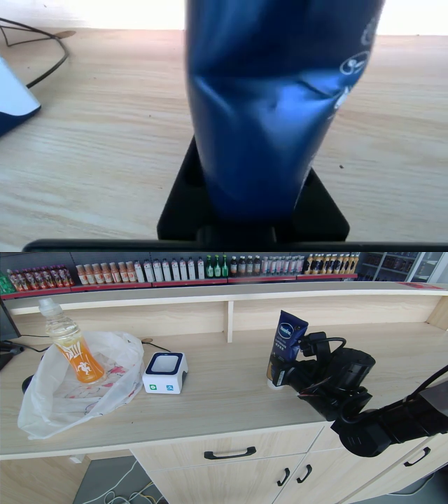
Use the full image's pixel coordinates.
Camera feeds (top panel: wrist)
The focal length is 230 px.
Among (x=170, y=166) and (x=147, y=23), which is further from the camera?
(x=147, y=23)

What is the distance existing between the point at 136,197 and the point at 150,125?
90 mm

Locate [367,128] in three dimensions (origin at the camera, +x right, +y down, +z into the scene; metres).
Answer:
(0.148, 0.001, 0.235)

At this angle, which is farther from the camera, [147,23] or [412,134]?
[147,23]

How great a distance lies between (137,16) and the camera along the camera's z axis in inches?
18.51

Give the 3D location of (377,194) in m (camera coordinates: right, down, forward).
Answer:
(0.125, 0.054, 0.185)

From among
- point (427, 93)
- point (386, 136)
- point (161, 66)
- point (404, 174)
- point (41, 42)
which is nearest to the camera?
point (404, 174)

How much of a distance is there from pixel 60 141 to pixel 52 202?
7.8 centimetres

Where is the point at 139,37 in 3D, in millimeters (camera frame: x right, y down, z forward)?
(-163, -176, 452)

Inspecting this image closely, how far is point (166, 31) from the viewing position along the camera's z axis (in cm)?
46.0

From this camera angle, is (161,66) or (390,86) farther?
(161,66)

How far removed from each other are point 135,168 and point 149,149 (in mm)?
24

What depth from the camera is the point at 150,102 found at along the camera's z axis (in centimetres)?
28.9

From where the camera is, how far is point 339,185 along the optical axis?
0.19 meters

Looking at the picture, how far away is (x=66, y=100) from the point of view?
0.989 ft

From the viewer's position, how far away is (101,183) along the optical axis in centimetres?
20.5

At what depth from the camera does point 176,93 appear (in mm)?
300

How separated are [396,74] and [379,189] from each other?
193 millimetres

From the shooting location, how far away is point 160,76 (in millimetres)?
334

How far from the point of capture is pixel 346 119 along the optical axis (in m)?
0.25

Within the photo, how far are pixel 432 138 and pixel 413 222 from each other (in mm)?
103

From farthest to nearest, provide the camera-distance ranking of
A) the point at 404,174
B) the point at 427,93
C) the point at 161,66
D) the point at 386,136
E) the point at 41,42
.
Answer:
the point at 41,42, the point at 161,66, the point at 427,93, the point at 386,136, the point at 404,174

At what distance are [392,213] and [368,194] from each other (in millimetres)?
19
